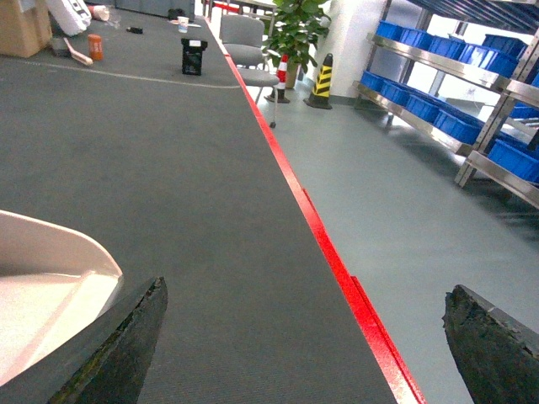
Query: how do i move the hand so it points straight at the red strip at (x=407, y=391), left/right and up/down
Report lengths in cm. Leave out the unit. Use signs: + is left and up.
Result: (-14.2, -31.2)
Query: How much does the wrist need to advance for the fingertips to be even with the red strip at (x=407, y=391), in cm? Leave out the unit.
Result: 15.8
